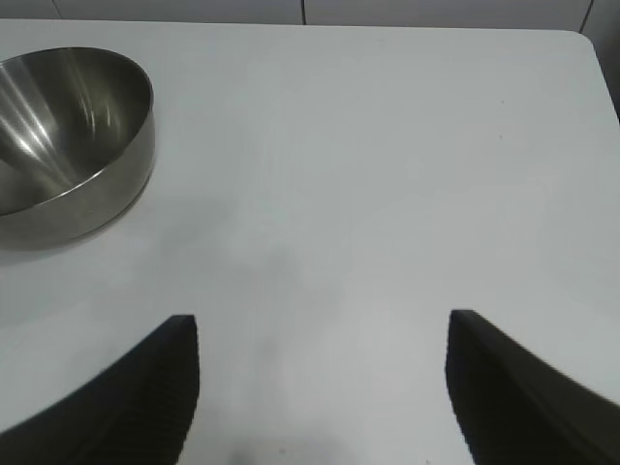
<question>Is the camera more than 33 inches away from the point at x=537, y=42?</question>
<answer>No</answer>
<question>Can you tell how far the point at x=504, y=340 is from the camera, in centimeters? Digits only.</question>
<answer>10.1</answer>
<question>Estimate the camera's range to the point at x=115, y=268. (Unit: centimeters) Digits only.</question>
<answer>34.4</answer>
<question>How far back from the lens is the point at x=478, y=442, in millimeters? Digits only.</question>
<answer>104</answer>
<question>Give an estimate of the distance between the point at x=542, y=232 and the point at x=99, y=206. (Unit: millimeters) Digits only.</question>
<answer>310</answer>
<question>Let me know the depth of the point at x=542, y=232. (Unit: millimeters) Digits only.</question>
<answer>362</answer>
